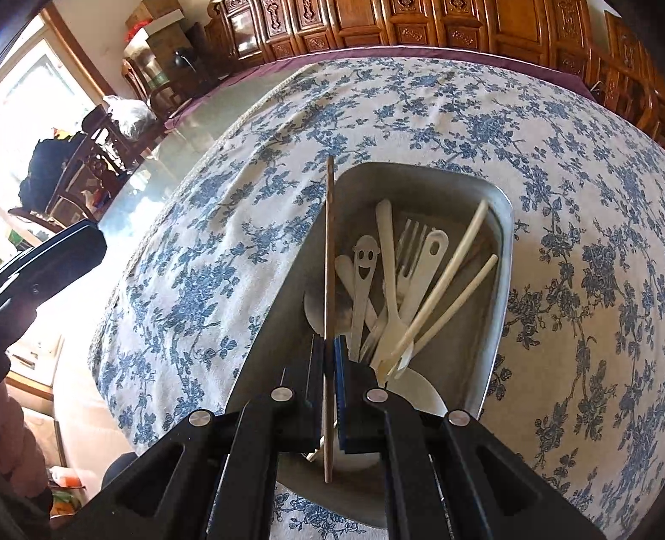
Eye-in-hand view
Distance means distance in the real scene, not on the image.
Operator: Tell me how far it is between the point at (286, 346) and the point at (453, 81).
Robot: about 467 millimeters
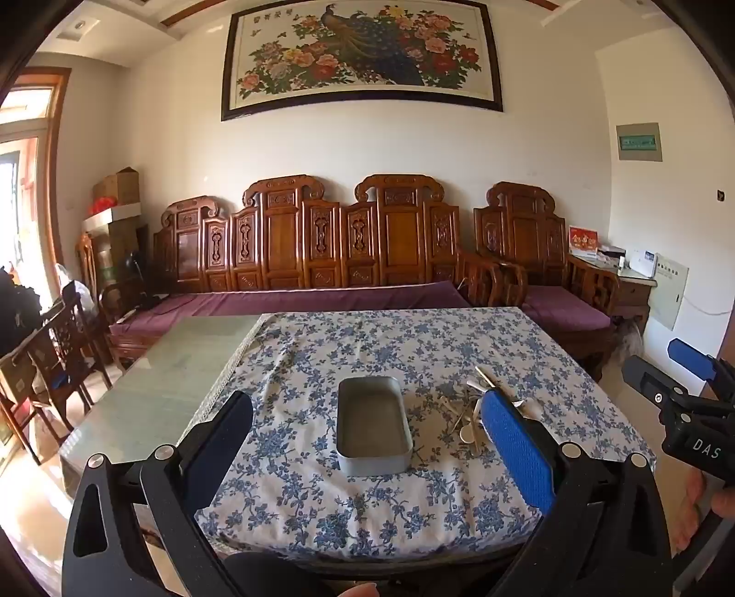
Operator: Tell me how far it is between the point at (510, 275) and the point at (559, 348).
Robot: about 549 millimeters
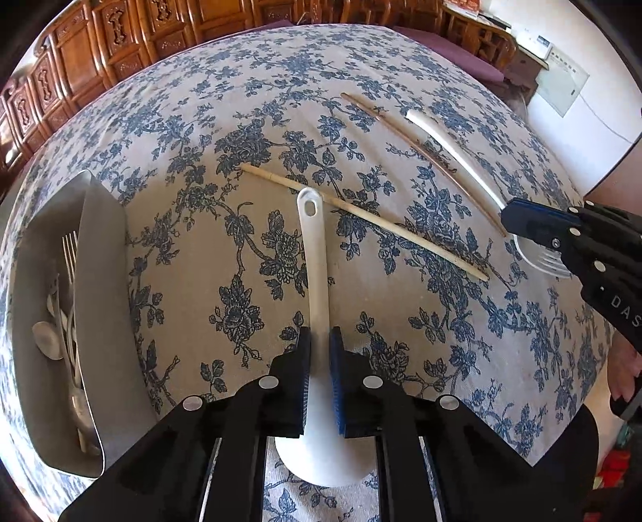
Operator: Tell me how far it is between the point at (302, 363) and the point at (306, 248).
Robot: about 72 millimeters
